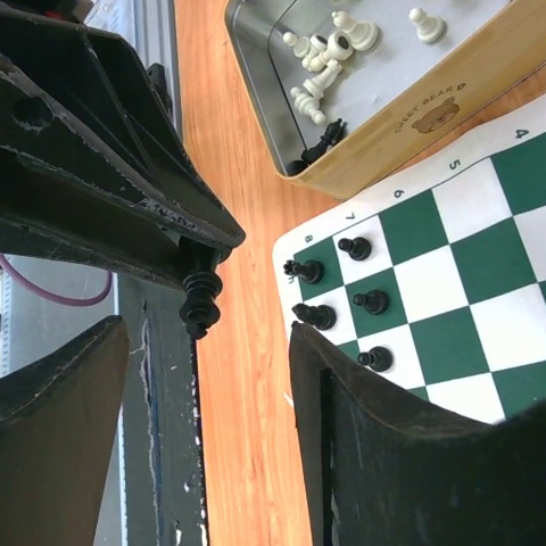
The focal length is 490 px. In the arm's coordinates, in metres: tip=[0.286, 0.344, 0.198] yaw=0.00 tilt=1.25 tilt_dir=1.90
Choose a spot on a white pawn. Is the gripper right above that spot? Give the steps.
White pawn: pixel (360, 29)
Where the gripper would land: (208, 329)
Gap right in the picture ≈ -0.028 m, ignoring height (the point only appears right of the landing spot because of the viewpoint)
Gap up in the picture ≈ 0.223 m
Picture right, in the arm's axes = (cos(yaw), sin(yaw)) = (cos(0.00), sin(0.00)) = (1.000, 0.000)
Picture up, in the arm's axes = (-sin(yaw), cos(yaw)) = (0.000, 1.000)
Move = gap right · picture right + gap up · picture up = -0.028 · (1.000, 0.000) + 0.223 · (0.000, 1.000) = (-0.028, 0.223) m
New position = tip + move = (0.286, 0.344) + (-0.028, 0.223) = (0.258, 0.567) m
Distance to move = √((-0.028)² + 0.223²) = 0.225 m
Lined up (within 0.02 m)? 0.225 ≥ 0.02, so no
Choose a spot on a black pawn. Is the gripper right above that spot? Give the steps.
Black pawn: pixel (373, 300)
Where the gripper would land: (208, 329)
Gap right in the picture ≈ -0.038 m, ignoring height (the point only appears right of the landing spot because of the viewpoint)
Gap up in the picture ≈ 0.034 m
Picture right, in the arm's axes = (cos(yaw), sin(yaw)) = (cos(0.00), sin(0.00)) = (1.000, 0.000)
Picture up, in the arm's axes = (-sin(yaw), cos(yaw)) = (0.000, 1.000)
Move = gap right · picture right + gap up · picture up = -0.038 · (1.000, 0.000) + 0.034 · (0.000, 1.000) = (-0.038, 0.034) m
New position = tip + move = (0.286, 0.344) + (-0.038, 0.034) = (0.248, 0.378) m
Distance to move = √((-0.038)² + 0.034²) = 0.051 m
Lined up (within 0.02 m)? 0.051 ≥ 0.02, so no
